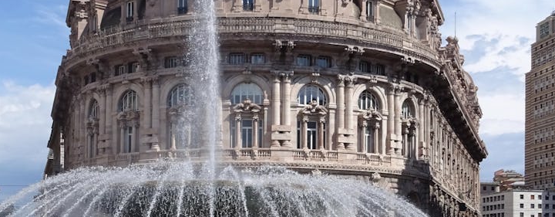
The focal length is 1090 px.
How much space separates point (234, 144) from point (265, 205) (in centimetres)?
3210

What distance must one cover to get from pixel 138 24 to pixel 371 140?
1517 centimetres

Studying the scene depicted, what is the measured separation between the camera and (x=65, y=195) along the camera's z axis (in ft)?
102

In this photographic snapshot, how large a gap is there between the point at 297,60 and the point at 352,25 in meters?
3.70

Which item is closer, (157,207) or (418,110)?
(157,207)

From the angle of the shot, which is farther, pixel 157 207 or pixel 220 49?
pixel 220 49

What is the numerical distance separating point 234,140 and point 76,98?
1479 cm

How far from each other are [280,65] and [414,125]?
10.2 metres

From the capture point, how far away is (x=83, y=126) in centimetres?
6854

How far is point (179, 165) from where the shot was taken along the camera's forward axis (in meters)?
57.4

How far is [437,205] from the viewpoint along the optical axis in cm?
7383

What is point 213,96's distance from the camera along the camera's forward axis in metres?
60.5

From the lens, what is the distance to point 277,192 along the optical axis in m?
29.9

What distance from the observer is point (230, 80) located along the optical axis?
201 ft

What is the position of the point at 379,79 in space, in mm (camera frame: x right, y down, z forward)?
(5940, -1660, 63733)

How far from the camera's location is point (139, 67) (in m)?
63.7

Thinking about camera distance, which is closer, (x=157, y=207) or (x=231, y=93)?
(x=157, y=207)

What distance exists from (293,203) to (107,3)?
40.8 metres

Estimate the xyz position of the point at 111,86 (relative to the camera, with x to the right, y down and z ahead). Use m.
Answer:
(-9.97, -1.34, 65.28)

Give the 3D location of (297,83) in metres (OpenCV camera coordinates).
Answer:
(1.15, -1.39, 61.78)

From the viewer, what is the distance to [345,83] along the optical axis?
205 ft
